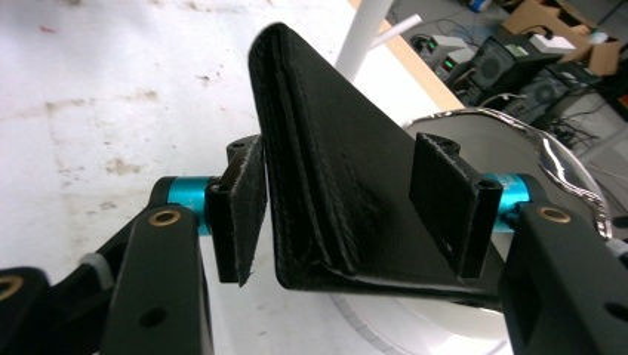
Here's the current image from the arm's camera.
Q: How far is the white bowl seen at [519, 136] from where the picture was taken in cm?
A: 20.1 centimeters from the camera.
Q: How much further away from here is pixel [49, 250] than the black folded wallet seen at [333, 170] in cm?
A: It's 7.6 centimeters deeper.
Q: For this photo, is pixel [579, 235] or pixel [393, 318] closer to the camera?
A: Should be pixel [579, 235].
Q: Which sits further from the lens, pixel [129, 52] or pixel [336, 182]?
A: Pixel [129, 52], it's more distant.
